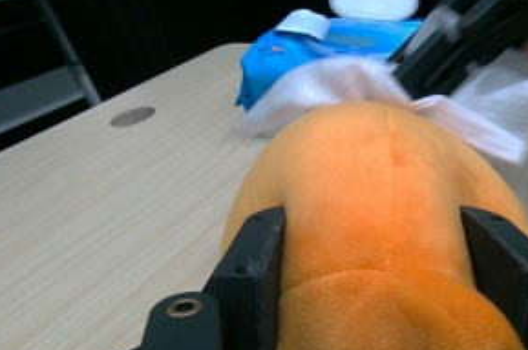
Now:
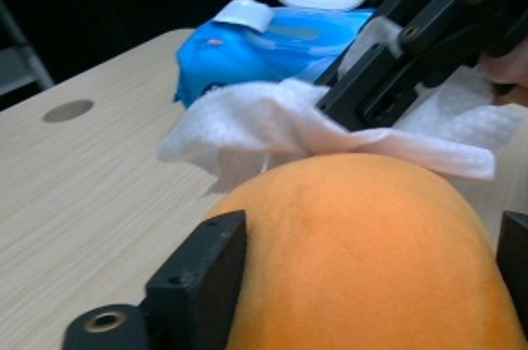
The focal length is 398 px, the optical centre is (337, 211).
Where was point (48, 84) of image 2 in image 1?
[96, 101]
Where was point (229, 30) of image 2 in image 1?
[290, 38]
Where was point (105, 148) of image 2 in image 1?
[169, 149]
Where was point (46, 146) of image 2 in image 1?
[115, 147]
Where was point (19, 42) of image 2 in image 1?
[72, 61]
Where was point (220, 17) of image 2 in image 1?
[281, 26]
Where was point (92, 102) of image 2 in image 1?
[153, 109]
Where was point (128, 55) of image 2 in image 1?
[184, 67]
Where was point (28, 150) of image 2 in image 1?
[98, 151]
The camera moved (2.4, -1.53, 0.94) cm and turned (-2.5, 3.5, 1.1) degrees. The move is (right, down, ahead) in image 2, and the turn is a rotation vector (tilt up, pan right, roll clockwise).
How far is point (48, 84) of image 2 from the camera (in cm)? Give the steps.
In image 1: (96, 101)
Lens distortion: small
Without the rotation = (96, 101) rotated by (2.5, -3.5, -1.1) degrees = (56, 82)
Parallax in x = 56 - 48 = 8 px, too small to triangulate
Estimated depth ≈ 172.8 cm
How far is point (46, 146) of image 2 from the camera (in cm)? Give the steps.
In image 1: (115, 147)
Lens distortion: small
Without the rotation = (115, 147) rotated by (2.5, -3.5, -1.1) degrees = (79, 131)
Parallax in x = 79 - 46 = 33 px
Pixels from centre = 79 - 337 = -258 px
Depth = (focal length × move right - pixels from centre × move ahead) / parallax = (398 × 2.4 - (-258) × 0.94) / 33 = (955.2 - (-242.52)) / 33 = 1197.72 / 33 = 36.3 cm
